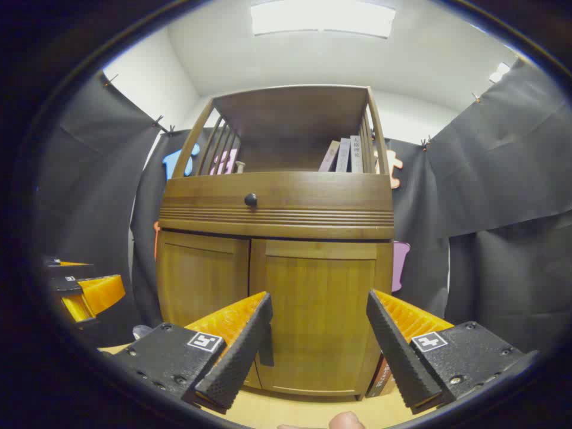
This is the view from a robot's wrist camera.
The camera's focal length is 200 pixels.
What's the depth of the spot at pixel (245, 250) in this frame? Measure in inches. Roughly 14.3in.
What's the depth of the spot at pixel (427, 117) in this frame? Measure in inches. Roughly 53.4in.
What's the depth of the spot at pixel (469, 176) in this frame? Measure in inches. Roughly 21.9in.
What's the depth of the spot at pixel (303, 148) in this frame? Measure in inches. Roughly 31.4in.
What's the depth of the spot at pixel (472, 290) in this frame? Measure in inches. Roughly 18.7in.
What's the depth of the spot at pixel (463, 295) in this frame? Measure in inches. Roughly 21.2in.
